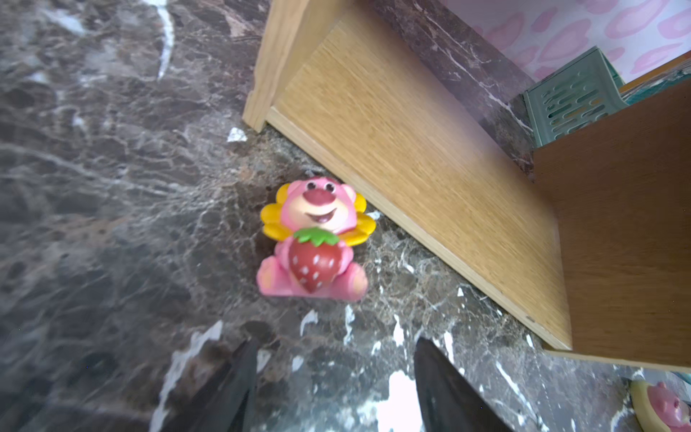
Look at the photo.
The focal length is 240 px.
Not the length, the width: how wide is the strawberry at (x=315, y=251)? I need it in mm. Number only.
22
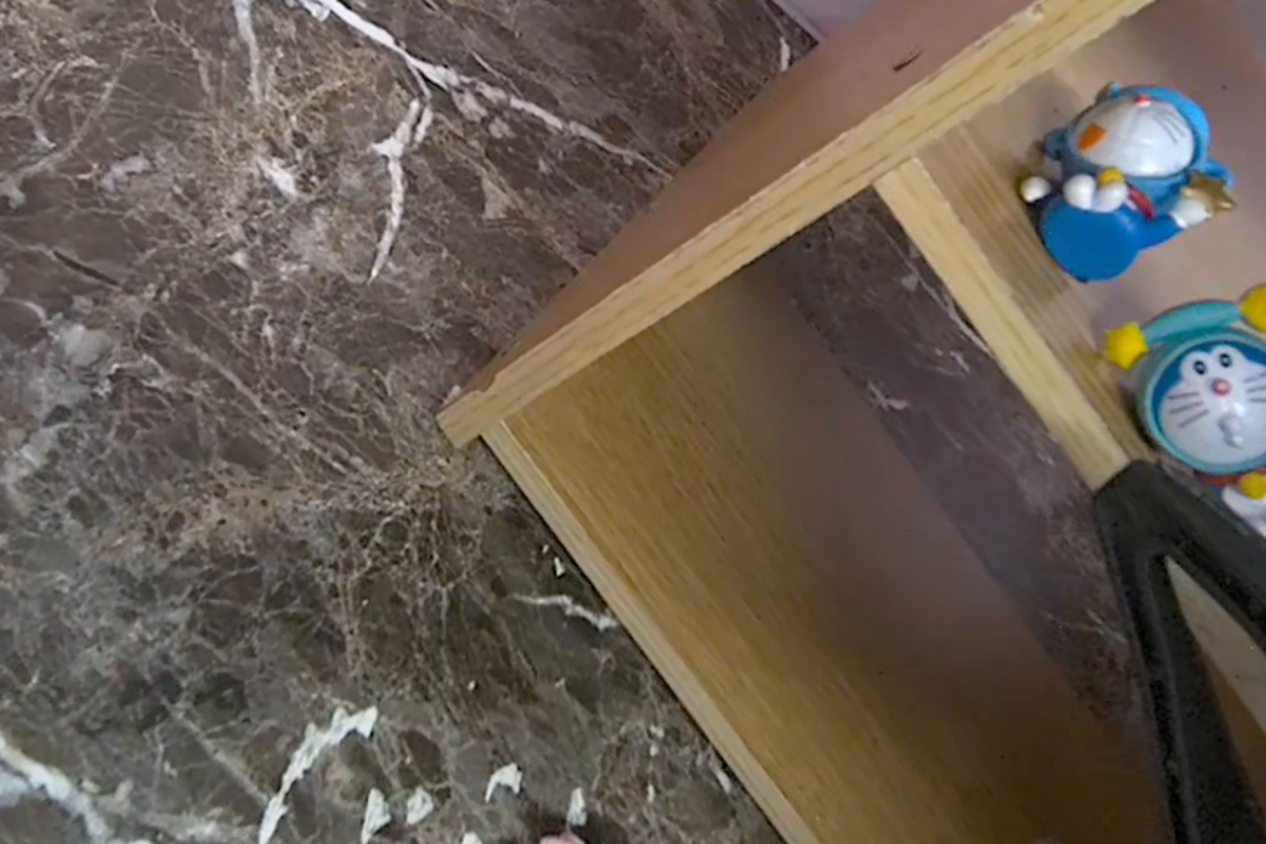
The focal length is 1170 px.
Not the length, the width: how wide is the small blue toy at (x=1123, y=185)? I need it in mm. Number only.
31
